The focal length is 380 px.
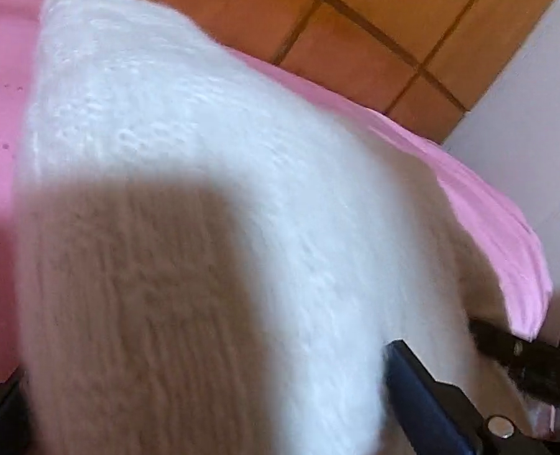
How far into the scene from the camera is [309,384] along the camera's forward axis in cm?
9.7

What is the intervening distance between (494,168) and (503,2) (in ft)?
1.62

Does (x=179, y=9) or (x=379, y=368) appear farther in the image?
(x=179, y=9)

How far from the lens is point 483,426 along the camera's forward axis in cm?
7.3

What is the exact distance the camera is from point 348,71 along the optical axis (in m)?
0.75

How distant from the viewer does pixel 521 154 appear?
0.97 metres

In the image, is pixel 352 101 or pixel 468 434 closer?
pixel 468 434

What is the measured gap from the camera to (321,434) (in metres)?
0.09

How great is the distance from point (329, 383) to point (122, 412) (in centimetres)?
5.6

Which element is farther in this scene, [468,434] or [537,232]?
[537,232]

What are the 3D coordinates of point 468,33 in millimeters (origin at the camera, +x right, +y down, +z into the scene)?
(503, -488, 803)

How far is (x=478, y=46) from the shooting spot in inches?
33.70

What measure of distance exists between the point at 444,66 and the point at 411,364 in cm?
96.9

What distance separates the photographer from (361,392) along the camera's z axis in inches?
4.15

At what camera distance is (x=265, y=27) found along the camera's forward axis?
0.58 meters

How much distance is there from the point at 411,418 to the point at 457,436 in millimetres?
25

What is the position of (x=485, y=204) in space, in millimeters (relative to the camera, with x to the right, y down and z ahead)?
(441, -51, 730)

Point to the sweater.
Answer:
(194, 222)
